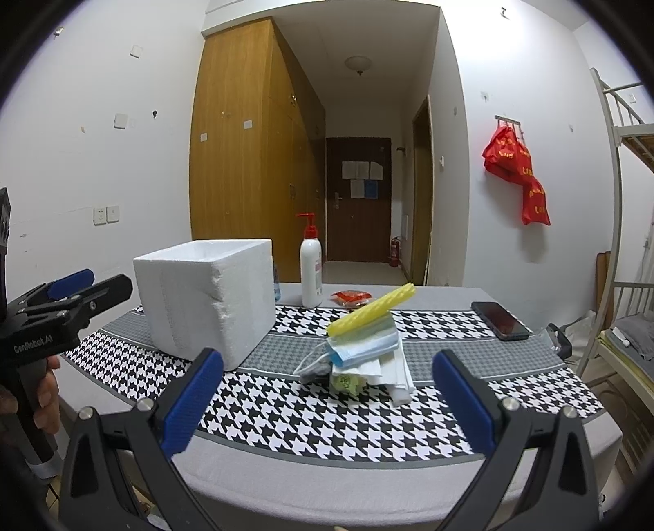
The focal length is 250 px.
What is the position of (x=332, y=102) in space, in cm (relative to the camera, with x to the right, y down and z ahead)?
(7.1, -270.9, 317.4)

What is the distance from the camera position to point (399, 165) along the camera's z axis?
358.5 centimetres

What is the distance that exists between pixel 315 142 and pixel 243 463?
3.413 meters

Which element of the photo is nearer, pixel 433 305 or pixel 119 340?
pixel 119 340

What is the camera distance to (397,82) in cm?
231.5

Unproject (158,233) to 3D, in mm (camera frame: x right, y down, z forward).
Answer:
(-1068, -281, 1303)

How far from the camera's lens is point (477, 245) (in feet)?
4.206

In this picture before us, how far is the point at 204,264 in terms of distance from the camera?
273 mm

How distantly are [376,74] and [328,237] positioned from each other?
2651 mm

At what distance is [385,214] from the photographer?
3.861 meters

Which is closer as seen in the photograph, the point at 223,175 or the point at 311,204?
the point at 223,175

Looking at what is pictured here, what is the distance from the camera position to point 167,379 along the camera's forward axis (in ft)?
0.937

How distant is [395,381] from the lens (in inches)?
10.68

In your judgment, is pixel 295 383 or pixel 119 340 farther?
pixel 119 340

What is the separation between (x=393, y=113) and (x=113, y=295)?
14.268 ft

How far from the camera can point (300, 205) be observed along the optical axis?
8.284 ft

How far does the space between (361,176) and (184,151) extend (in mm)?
2891

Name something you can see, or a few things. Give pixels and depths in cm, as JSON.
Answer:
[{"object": "red bag", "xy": [516, 171], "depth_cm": 101.1}, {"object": "yellow sponge", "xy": [374, 307], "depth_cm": 28.5}, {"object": "black phone", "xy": [498, 320], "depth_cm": 41.4}, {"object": "blue face mask", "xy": [364, 351], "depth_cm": 27.3}, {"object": "pump bottle", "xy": [310, 270], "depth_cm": 51.6}, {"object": "desk", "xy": [327, 421], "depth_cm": 24.2}]
